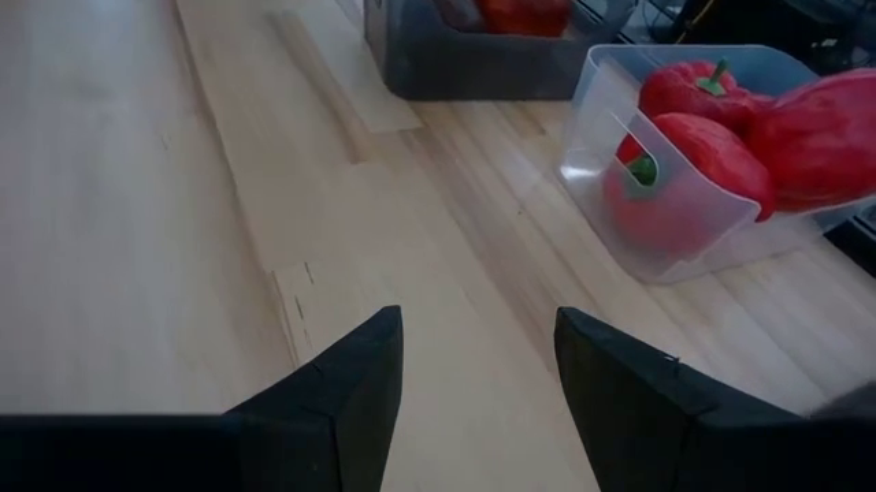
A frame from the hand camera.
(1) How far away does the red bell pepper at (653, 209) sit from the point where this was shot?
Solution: The camera's distance to the red bell pepper at (653, 209) comes out to 247 mm.
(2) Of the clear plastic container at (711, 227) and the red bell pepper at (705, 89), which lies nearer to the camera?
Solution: Comparing the clear plastic container at (711, 227) with the red bell pepper at (705, 89), the nearer to the camera is the clear plastic container.
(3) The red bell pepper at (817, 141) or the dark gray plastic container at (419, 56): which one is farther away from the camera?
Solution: For the red bell pepper at (817, 141) versus the dark gray plastic container at (419, 56), the deeper object is the dark gray plastic container.
